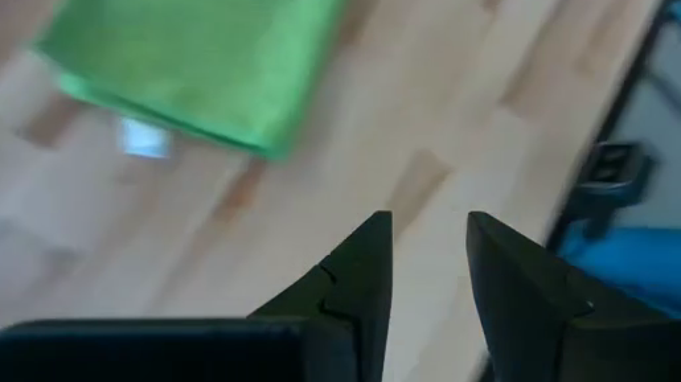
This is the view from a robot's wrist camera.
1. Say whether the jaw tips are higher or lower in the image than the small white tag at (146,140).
lower
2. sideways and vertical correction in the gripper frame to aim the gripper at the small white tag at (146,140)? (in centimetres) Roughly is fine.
16 to the left; 2 down
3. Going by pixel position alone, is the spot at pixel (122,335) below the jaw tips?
yes
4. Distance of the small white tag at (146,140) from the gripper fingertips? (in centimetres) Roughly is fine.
22
